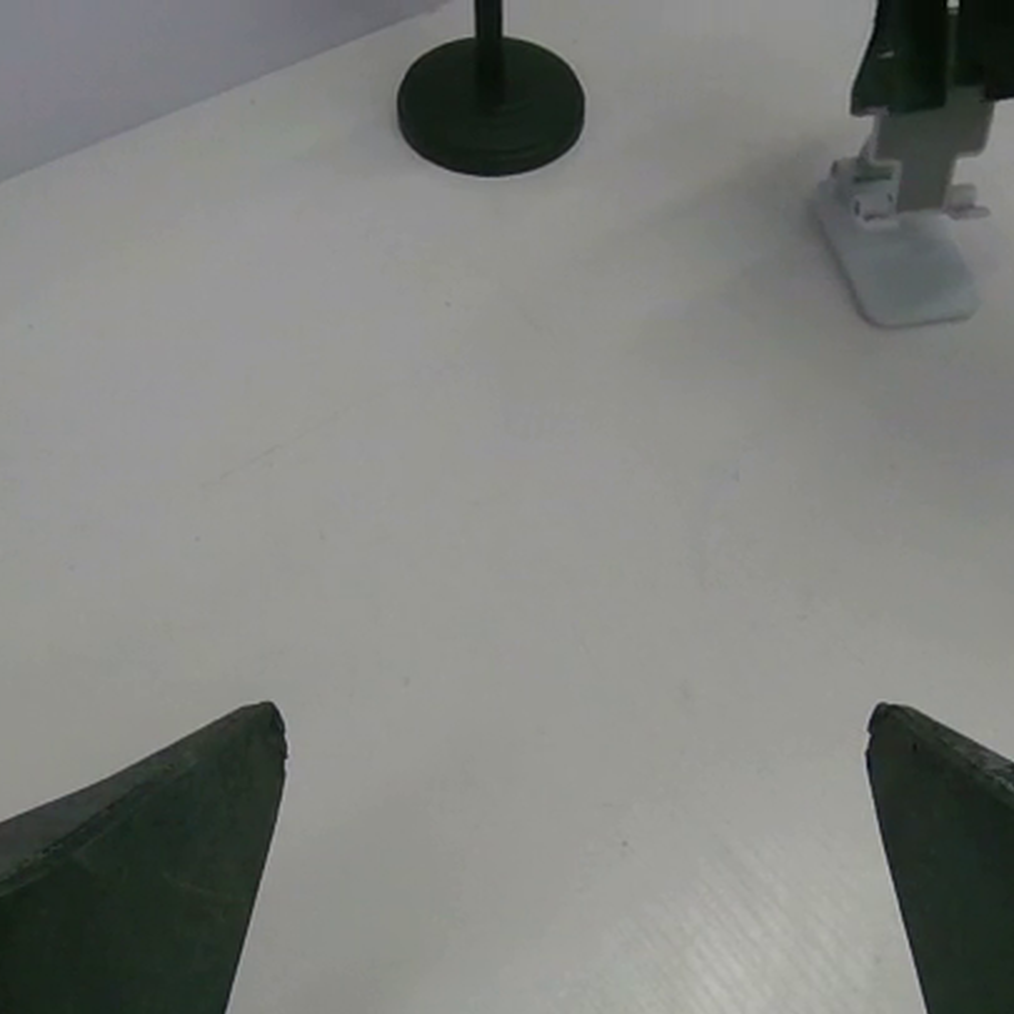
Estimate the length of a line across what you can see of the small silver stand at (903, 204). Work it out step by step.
Actual size ≈ 9.3 cm
Endpoints: (815, 198), (984, 211)
Size in the image = √((984 − 815)² + (211 − 198)²) = 169 px
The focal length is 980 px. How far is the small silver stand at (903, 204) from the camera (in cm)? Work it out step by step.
Distance = focal length × actual size / size in the image = 980 × 9.3 / 169 = 53.9 cm
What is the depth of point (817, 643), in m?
0.429
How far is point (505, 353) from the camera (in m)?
0.501
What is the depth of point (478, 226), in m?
0.543
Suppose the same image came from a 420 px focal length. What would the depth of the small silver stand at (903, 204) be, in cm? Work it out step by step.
Distance = focal length × actual size / size in the image = 420 × 9.3 / 169 = 23.1 cm
